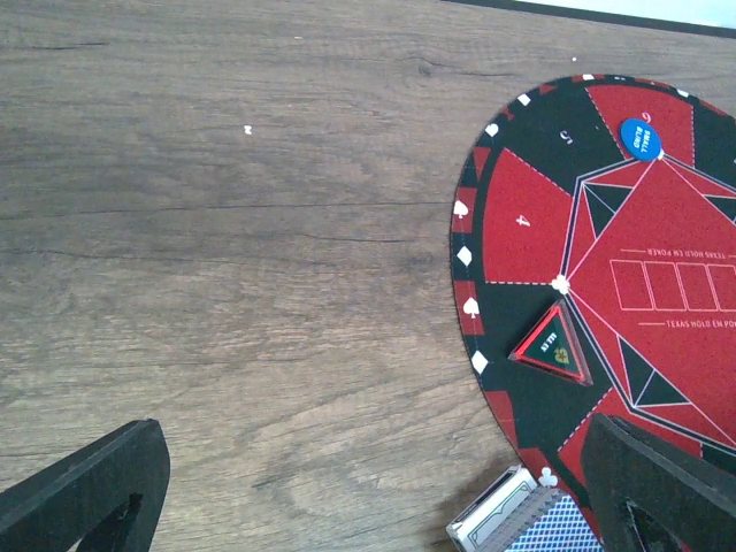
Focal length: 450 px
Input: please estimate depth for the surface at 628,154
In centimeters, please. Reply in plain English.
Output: Somewhere near 44.6 cm.
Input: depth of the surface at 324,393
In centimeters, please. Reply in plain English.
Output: Depth: 30.0 cm.
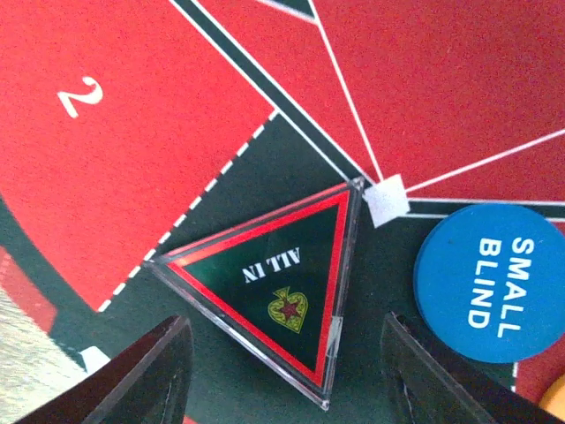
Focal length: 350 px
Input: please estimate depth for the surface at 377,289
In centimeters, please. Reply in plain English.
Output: Somewhere near 10.9 cm.
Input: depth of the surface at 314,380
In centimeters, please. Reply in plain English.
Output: Depth: 10.9 cm.
